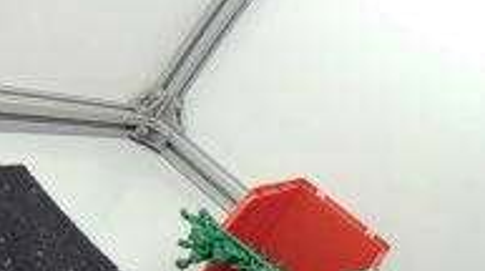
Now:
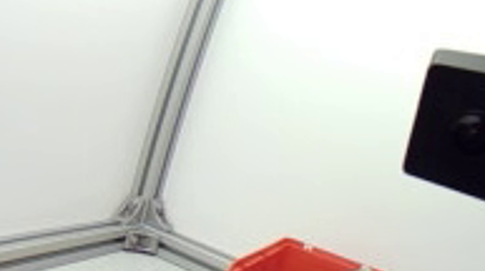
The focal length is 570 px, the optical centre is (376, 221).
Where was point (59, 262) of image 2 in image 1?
[64, 130]
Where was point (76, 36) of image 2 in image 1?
out of view
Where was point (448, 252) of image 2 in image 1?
[448, 241]
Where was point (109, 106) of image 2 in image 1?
out of view
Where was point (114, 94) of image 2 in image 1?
out of view
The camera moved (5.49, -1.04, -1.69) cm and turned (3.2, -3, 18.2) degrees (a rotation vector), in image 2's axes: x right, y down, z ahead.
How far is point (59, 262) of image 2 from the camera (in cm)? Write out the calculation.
Match in image 1: (64, 130)
Lens distortion: too large to triangulate
Estimated depth: about 68.2 cm
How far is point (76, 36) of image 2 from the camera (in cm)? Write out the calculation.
Match in image 1: out of view, so can't triangulate
Estimated depth: about 61.9 cm
